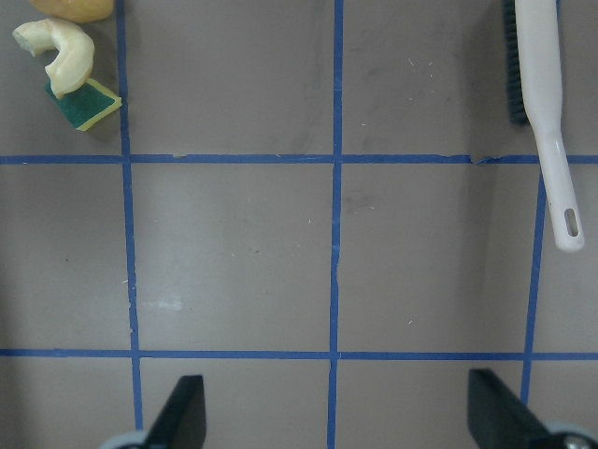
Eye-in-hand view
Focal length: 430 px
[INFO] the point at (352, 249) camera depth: 514 millimetres
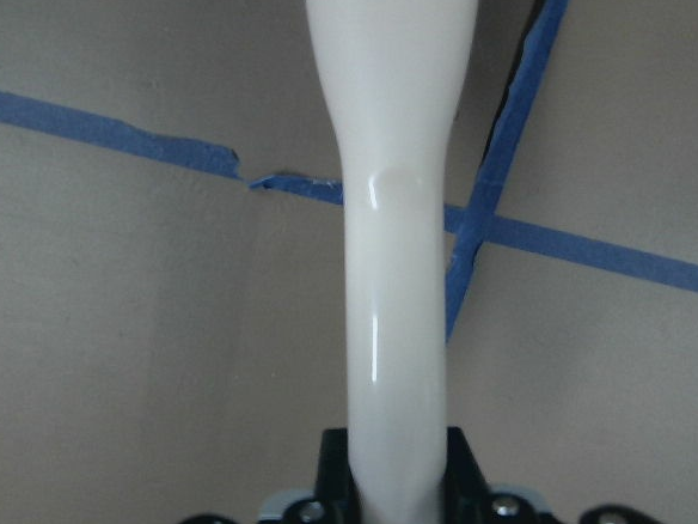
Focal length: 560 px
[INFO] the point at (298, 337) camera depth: 208 millimetres
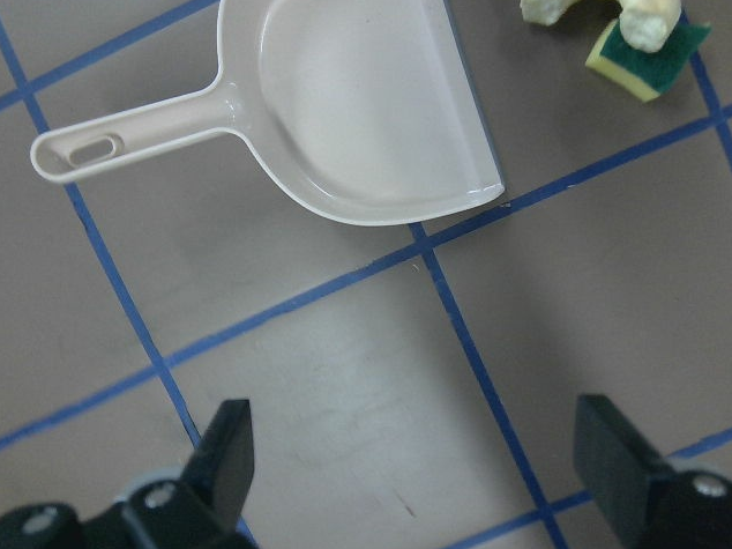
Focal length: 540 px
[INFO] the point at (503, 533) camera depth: 448 millimetres
